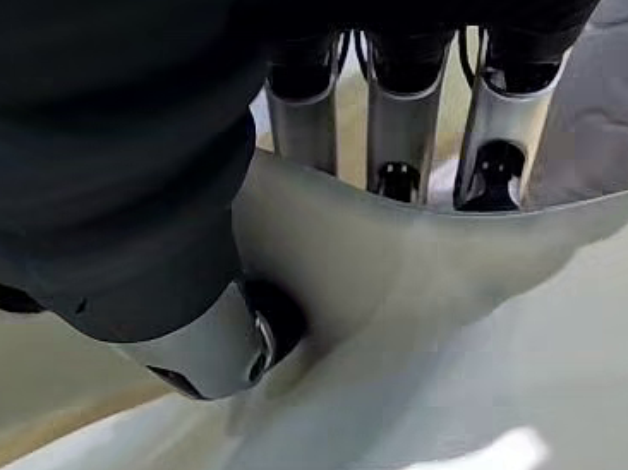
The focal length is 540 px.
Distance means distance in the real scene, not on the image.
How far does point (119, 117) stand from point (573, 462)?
0.08 meters

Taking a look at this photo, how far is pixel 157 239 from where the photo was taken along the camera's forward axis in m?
0.07

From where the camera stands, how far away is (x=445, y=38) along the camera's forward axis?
11.4 cm

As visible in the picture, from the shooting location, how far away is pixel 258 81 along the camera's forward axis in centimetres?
6.6

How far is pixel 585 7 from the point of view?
81 mm

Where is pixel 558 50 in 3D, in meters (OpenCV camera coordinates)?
(0.043, -0.032, 0.097)

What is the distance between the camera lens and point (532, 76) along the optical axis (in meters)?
0.10

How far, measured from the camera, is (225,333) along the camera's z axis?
90 millimetres

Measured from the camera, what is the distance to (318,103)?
0.13 m

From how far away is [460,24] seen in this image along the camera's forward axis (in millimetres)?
80

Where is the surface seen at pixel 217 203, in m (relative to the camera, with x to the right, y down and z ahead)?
(-0.012, -0.004, 0.070)

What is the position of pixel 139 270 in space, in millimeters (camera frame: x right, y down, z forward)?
(-22, 5, 70)

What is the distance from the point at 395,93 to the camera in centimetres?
12.4
